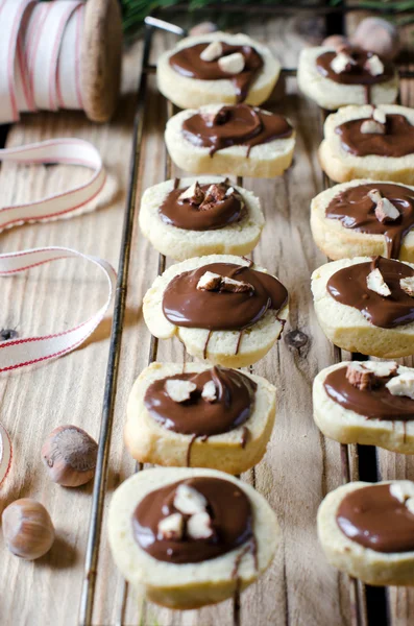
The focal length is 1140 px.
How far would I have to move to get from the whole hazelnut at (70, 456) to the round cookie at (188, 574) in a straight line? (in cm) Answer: 7.8 cm
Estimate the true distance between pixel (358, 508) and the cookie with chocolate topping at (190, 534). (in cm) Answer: 5.1 cm
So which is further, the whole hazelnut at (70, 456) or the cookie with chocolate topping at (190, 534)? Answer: the whole hazelnut
